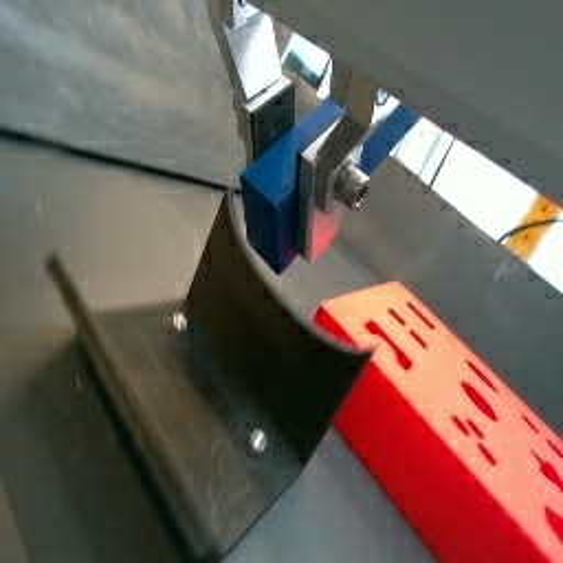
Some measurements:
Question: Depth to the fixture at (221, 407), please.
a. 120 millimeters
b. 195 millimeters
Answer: b.

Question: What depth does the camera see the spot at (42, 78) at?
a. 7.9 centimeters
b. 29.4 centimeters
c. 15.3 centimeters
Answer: b.

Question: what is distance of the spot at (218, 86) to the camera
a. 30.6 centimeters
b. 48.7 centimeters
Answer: b.

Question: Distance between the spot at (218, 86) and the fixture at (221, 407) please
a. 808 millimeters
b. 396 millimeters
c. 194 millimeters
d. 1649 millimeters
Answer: b.

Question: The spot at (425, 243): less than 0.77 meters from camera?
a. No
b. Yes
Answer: b.

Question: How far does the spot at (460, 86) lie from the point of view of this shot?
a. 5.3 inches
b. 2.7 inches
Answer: b.

